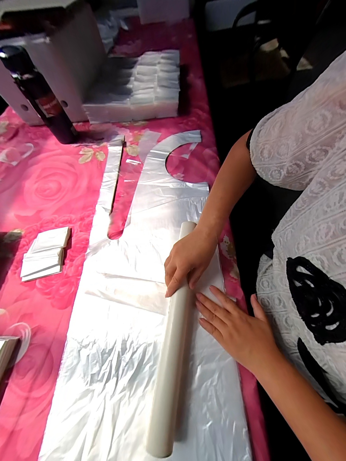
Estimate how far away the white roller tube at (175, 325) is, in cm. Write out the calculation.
Edge pixels: (191, 222), (157, 458)
Physical size ≈ 43.6 cm
Size in pixels = √((191 − 157)² + (458 − 222)²) = 238 px
Focal length ≈ 170 px
Depth = focal length × physical size ÷ size in pixels = 170 × 43.6 ÷ 238 = 31.1 cm
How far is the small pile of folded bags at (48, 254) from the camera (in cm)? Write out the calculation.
Edge pixels: (69, 228), (22, 281)
Physical size ≈ 17.4 cm
Size in pixels = √((69 − 22)² + (281 − 228)²) = 71 px
Depth = focal length × physical size ÷ size in pixels = 170 × 17.4 ÷ 71 = 41.7 cm
